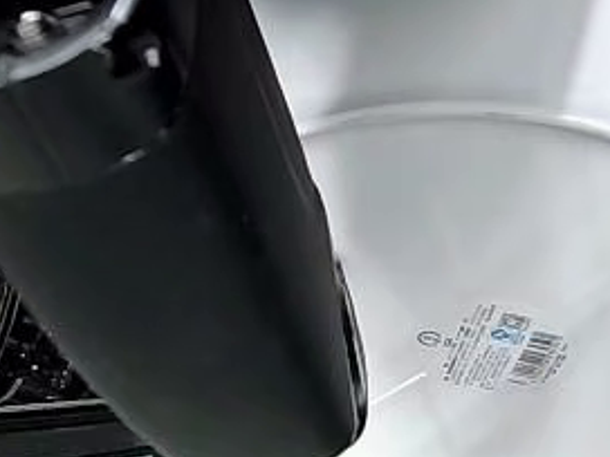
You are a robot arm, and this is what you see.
Input: Which is closer to the camera if you compare the spot at pixel 261,294 and the spot at pixel 346,435?
(A) the spot at pixel 261,294
(B) the spot at pixel 346,435
Output: (A)
Input: Is the spot at pixel 283,153 more remote from the camera than the spot at pixel 355,417?
(A) Yes
(B) No
Output: (B)
Input: In this picture, how far from the camera is the spot at pixel 299,231?
(A) 245 millimetres
(B) 77 millimetres
(C) 137 millimetres
Output: (B)
Input: The spot at pixel 308,370 is how far from the camera?
(A) 132 millimetres
(B) 83 millimetres
(C) 211 millimetres
Output: (B)
Input: What's the camera depth reading for the spot at pixel 142,314?
(A) 19 millimetres
(B) 69 millimetres
(C) 36 millimetres
(D) 134 millimetres
Output: (B)
